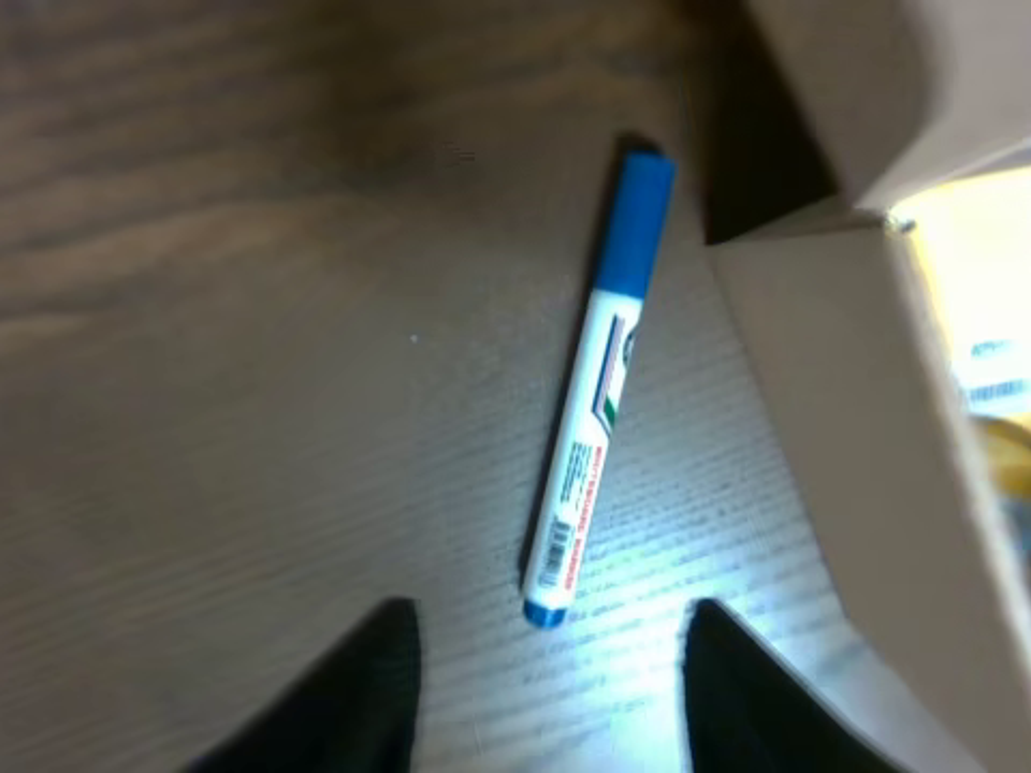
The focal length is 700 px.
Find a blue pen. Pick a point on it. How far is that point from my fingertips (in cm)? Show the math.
Where the fingertips would meet: pixel (539, 635), depth ~ 9.5 cm
Blue pen: pixel (649, 172), depth ~ 19.2 cm
Forward = object depth - fingertip depth = 19.2 - 9.5 = 9.7 cm
Right of the fingertips ~ 2.9 cm
Down from the fingertips ~ -9.3 cm
Total distance = sqrt(forward**2 + right**2 + down**2) = sqrt(9.7**2 + 2.9**2 + (-9.3)**2) = 13.7 cm
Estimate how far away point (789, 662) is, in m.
0.230
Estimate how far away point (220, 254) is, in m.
0.200
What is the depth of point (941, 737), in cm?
23.8
